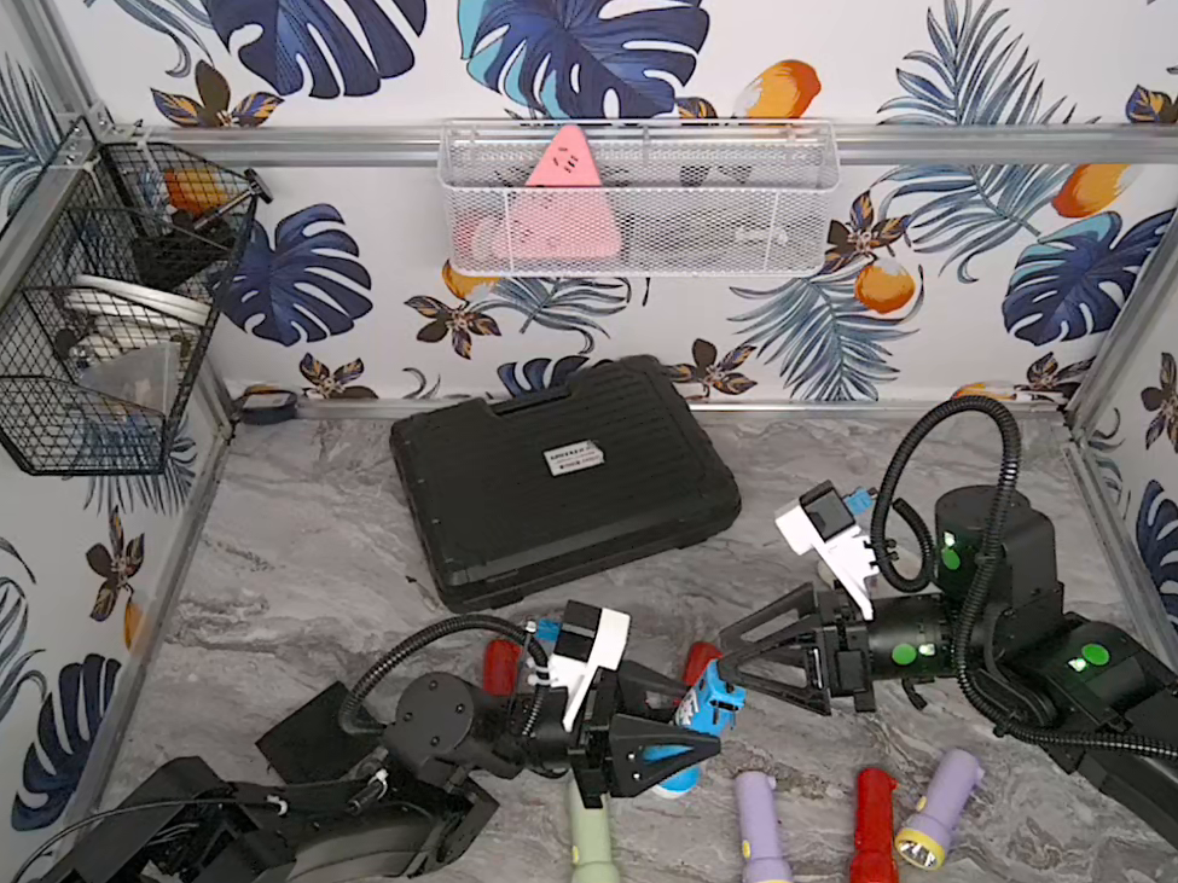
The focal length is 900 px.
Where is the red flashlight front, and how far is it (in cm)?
(876, 877), 82.0 cm
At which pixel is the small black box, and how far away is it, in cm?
(286, 745), 89.7 cm
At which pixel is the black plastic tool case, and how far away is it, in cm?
(516, 492), 106.8 cm
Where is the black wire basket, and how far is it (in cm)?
(75, 349), 85.3 cm
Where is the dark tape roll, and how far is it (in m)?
(268, 405), 1.231 m
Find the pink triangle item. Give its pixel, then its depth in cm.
(563, 214), 91.2 cm
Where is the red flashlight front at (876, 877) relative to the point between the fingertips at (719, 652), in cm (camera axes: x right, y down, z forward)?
16.3, 23.0, 16.4
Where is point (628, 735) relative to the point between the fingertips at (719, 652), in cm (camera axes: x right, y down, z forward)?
-6.7, 5.2, -3.0
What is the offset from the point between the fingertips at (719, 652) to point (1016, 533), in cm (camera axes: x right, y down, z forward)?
16.4, -9.0, -11.4
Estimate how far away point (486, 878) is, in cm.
85.6
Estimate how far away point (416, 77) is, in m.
0.917
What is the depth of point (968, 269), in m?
1.109
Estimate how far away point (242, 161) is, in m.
0.953
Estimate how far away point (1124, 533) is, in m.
1.172
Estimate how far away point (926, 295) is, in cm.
115.0
